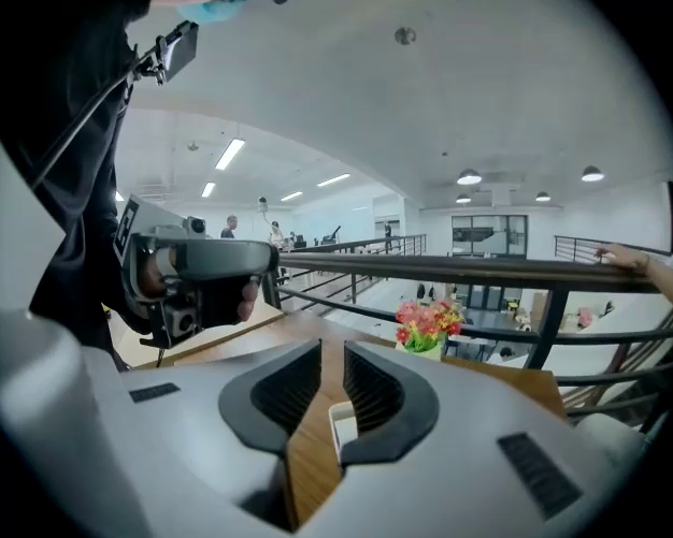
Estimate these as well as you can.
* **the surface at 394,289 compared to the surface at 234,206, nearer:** The surface at 394,289.
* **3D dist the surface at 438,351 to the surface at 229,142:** 4.93m.
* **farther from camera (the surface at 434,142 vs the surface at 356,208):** The surface at 356,208.
